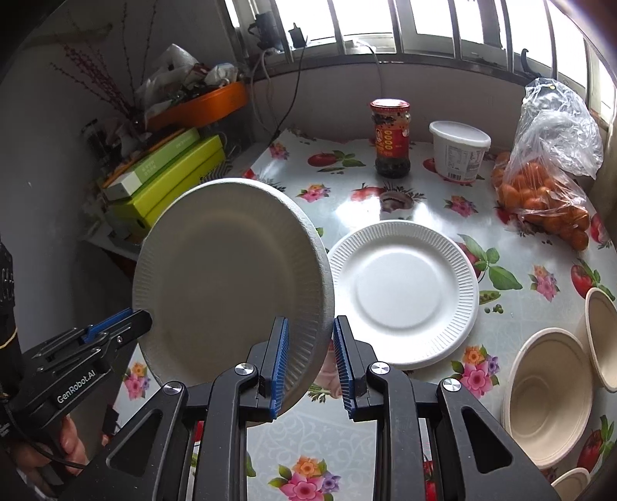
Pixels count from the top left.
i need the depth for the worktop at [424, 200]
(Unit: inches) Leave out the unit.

13.0

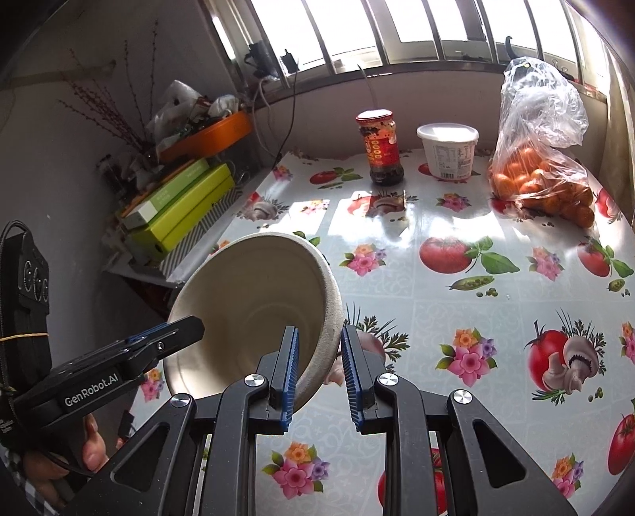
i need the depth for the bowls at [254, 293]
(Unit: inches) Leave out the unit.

7.3

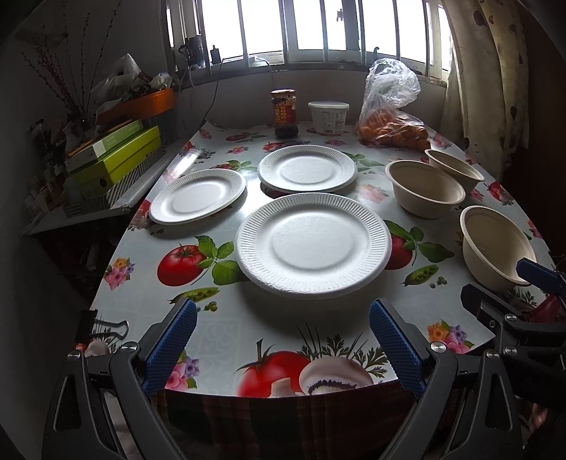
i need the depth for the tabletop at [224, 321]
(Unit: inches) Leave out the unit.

7.5

